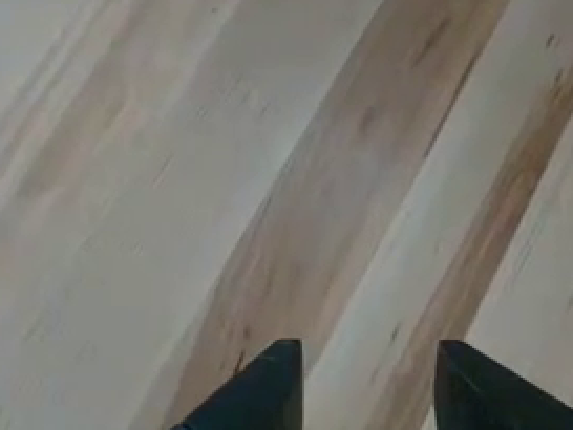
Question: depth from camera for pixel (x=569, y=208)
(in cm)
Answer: 26.2 cm.

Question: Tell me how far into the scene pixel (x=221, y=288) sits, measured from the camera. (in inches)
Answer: 9.1 in.

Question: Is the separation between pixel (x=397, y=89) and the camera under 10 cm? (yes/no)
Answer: No.

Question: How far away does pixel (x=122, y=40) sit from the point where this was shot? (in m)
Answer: 0.242 m.

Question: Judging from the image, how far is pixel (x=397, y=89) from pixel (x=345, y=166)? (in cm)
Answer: 3.8 cm.

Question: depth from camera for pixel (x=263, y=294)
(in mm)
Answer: 233 mm.

